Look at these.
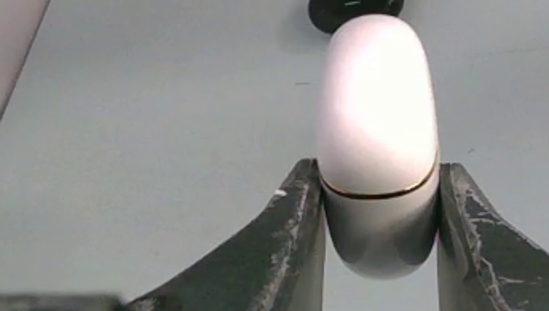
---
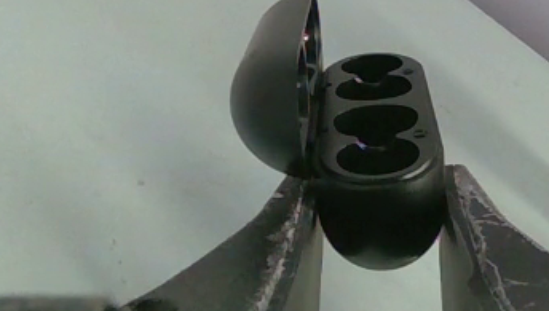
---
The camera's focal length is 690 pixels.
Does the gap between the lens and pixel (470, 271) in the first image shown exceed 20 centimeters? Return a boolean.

false

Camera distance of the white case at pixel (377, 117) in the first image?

12.5 centimeters

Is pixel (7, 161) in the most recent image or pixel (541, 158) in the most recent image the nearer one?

pixel (7, 161) in the most recent image

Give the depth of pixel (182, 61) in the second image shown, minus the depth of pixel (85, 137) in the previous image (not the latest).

11.9 centimeters

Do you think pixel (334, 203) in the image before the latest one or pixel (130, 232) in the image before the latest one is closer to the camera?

pixel (334, 203) in the image before the latest one

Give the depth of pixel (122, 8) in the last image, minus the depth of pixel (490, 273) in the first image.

59.2 centimeters

